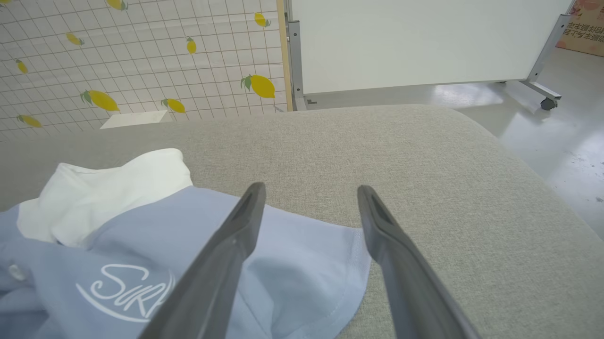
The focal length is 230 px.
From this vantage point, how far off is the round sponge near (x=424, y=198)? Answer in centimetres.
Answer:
Can't see any round sponge.
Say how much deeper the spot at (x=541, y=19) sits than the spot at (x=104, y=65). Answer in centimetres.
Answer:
16.7 cm.
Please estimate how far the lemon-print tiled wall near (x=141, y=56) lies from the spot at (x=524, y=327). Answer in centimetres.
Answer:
103.0 cm.
